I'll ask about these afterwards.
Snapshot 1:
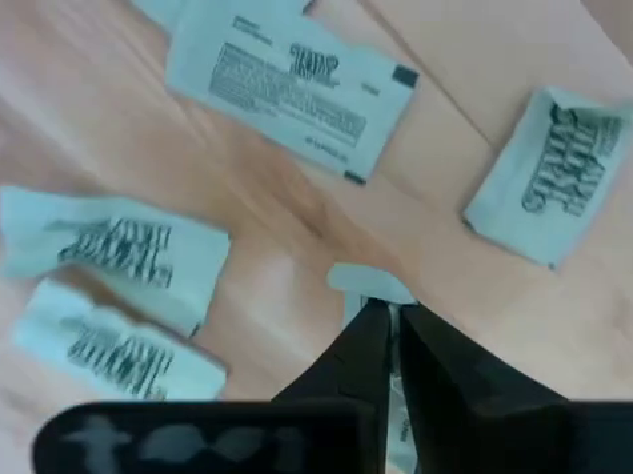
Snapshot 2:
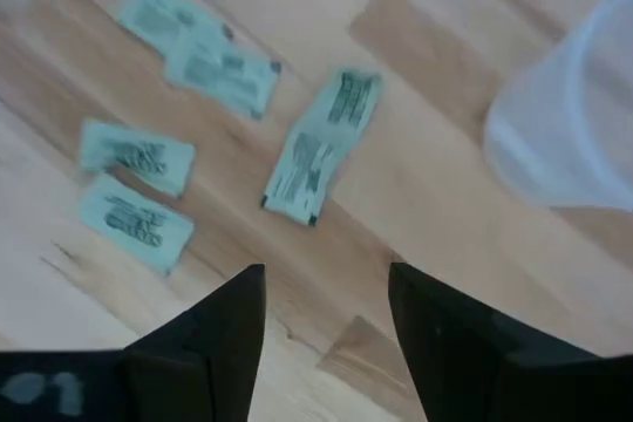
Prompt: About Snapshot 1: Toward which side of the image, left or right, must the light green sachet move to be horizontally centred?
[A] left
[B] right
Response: A

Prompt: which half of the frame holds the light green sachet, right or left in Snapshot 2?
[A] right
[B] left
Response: B

